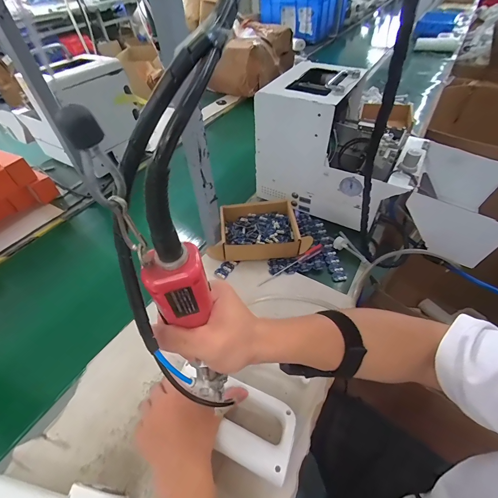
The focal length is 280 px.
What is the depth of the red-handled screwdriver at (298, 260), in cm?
59.2
